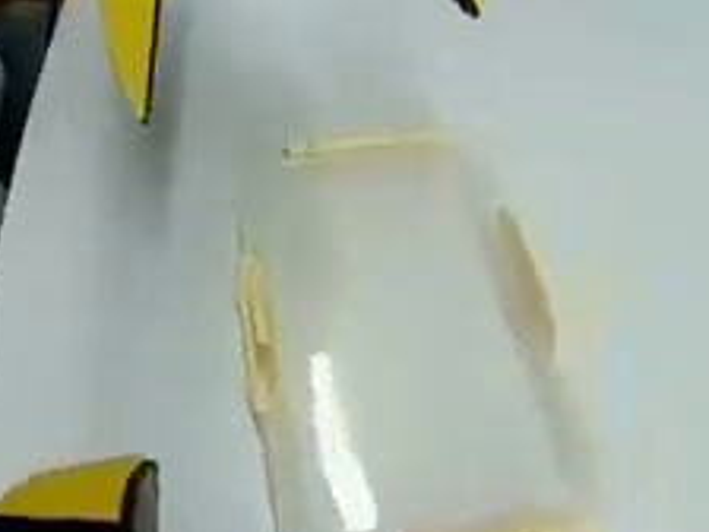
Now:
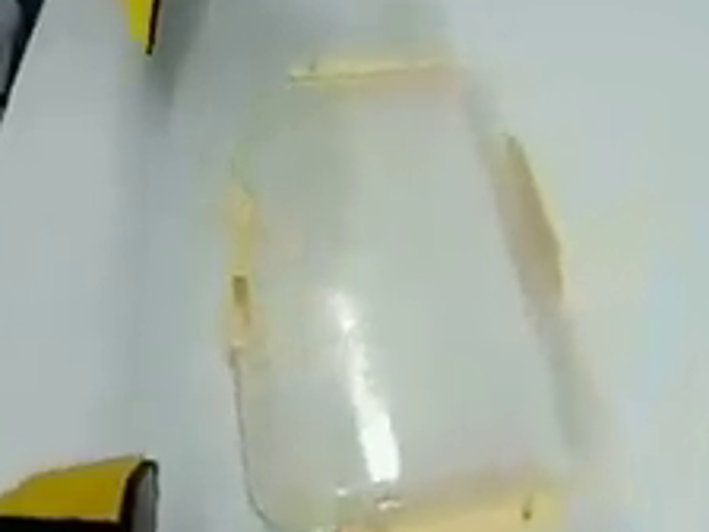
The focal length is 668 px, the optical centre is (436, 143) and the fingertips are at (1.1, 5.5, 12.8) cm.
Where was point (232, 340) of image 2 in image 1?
[256, 404]
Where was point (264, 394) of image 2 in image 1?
[289, 450]
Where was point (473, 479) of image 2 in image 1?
[485, 518]
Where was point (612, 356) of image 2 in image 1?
[604, 402]
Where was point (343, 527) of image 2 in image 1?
out of view
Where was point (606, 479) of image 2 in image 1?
[607, 513]
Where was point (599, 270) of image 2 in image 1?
[588, 327]
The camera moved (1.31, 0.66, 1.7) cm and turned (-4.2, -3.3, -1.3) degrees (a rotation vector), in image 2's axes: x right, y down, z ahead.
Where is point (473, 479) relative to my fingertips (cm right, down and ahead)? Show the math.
Match in image 1: (485, 518)
Lens distortion: large, but it mostly cancels out here
Without the rotation = (485, 518) rotated by (4.2, 3.3, 1.3) degrees = (514, 459)
Parallax in x = 514 - 473 = 41 px
Pixels from centre = 514 - 436 = 78 px
Depth = (focal length * move right - pixels from centre * move ahead) / parallax = (668 * 1.31 - 78 * 1.7) / 41 = (875.08 - 132.6) / 41 = 742.48 / 41 = 18.1 cm
Right of the camera ≈ 1.1 cm
Down from the camera ≈ 10.0 cm
Offset = (right, down, depth) - fingertips = (1.1, 10.0, 18.1) - (1.1, 5.5, 12.8) = (0.0, 4.5, 5.3) cm
Would closing now pinch that exact spot? no
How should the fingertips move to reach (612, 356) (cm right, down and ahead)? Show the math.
Match in image 1: (604, 402)
Lens distortion: too large to triangulate
Depth ≈ 21.5 cm
Right of the camera ≈ 6.0 cm
Down from the camera ≈ 7.3 cm
Offset = (right, down, depth) - fingertips = (6.0, 7.3, 21.5) - (1.1, 5.5, 12.8) = (4.9, 1.8, 8.7) cm
Would closing now pinch that exact spot? no
